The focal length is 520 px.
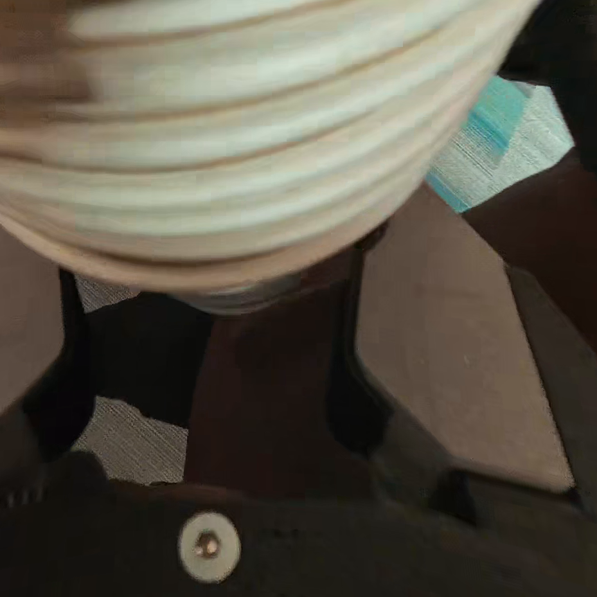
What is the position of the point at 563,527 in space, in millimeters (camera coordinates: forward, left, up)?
(67, -27, -22)

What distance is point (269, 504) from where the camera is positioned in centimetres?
6.0

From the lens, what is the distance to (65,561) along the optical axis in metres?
0.05

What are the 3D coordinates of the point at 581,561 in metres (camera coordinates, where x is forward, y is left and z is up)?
(0.065, -0.027, -0.025)

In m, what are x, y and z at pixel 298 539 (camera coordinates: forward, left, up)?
(0.057, 0.001, -0.022)

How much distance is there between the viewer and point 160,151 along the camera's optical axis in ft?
0.18

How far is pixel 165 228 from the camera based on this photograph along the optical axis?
69mm

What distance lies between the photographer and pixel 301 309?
27.4 centimetres

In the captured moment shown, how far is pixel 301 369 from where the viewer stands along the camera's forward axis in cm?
25.9

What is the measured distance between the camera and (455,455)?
7.0cm

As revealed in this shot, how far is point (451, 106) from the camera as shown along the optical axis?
0.07 metres

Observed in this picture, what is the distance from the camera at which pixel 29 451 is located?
0.07 m
